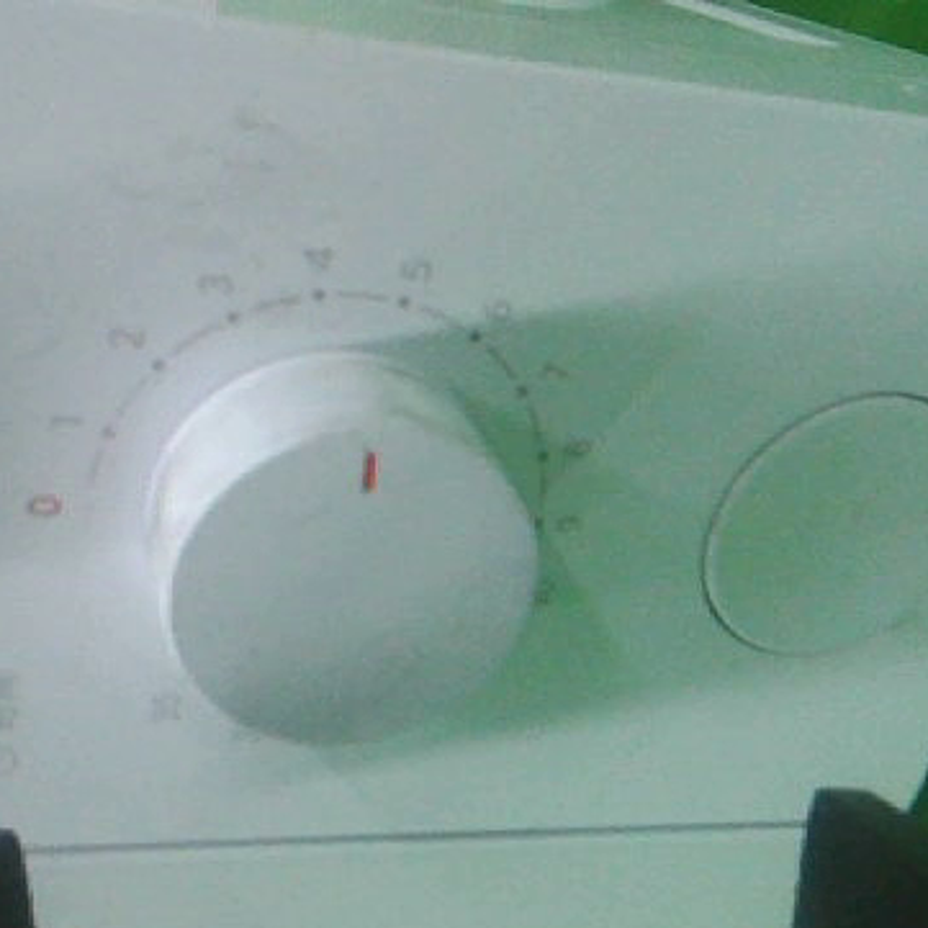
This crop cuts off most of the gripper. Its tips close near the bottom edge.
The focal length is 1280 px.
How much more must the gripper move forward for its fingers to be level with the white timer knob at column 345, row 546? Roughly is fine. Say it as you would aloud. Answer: One centimetre.
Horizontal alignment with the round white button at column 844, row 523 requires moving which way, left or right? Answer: Right.
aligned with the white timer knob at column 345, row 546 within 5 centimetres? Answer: Yes.
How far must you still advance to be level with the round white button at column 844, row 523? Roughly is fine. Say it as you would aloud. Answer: Four centimetres.
